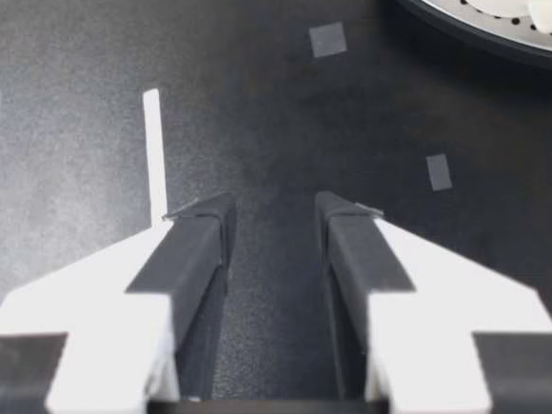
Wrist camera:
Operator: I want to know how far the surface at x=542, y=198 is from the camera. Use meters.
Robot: 0.310
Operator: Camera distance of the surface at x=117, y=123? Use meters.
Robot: 0.357
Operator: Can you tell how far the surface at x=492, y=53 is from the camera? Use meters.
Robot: 0.333
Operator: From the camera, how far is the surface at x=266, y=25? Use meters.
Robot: 0.358
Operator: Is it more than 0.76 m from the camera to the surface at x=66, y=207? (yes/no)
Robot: no
